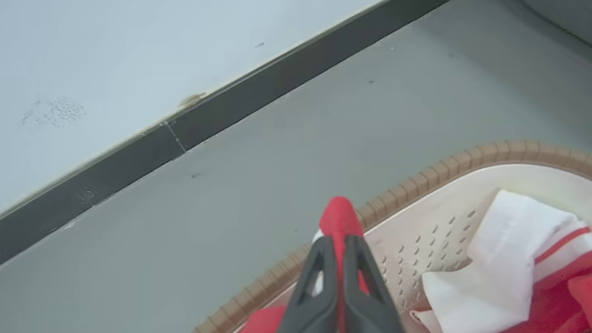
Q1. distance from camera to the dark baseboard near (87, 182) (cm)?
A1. around 40.3 centimetres

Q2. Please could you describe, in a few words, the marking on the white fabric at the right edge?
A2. A red stripe

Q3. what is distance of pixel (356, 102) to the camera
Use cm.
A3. around 43.7 centimetres

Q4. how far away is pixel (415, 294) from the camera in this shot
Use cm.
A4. around 25.6 centimetres

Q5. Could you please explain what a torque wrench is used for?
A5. A torque wrench is used to tighten bolts or nuts to a specific torque.

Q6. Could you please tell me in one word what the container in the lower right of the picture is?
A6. Basket

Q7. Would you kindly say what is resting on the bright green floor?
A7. The floor is grey, not green.

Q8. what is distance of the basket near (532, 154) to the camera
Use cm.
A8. around 18.0 centimetres

